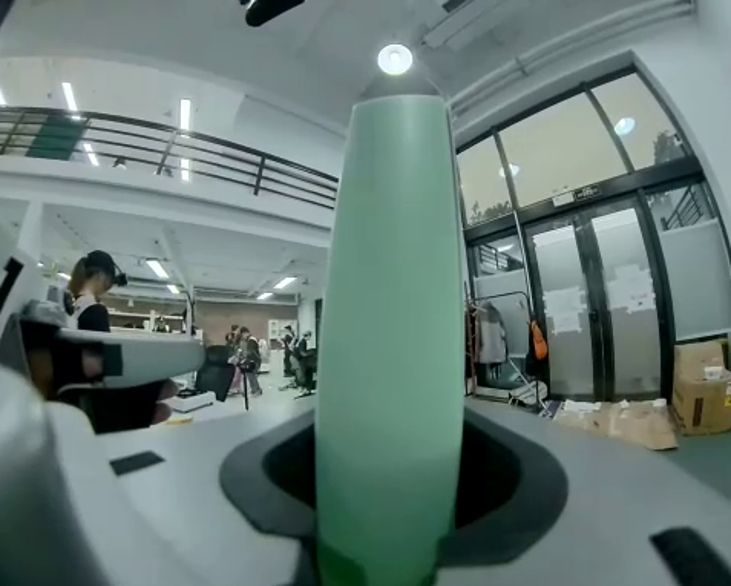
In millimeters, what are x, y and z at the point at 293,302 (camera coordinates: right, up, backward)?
(-2187, -306, -6980)

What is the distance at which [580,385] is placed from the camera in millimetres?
1927

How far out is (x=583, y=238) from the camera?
78.20 inches

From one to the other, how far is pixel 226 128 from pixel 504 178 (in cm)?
426.1

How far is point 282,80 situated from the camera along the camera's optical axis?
2.921m

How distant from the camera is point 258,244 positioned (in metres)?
2.991

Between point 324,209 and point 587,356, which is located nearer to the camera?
point 587,356

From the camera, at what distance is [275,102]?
303.9 cm

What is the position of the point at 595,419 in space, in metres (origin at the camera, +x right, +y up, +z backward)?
(2.220, -1.318, -1.460)

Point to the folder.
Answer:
(388,344)

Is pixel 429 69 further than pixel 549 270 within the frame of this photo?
Yes

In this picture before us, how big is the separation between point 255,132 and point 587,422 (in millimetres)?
5553

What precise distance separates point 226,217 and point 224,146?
1123 mm

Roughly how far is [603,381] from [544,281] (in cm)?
142.0

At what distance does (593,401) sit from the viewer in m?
1.759

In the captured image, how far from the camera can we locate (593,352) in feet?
6.044

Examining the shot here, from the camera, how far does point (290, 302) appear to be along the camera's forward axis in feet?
22.737

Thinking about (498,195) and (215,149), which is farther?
(498,195)
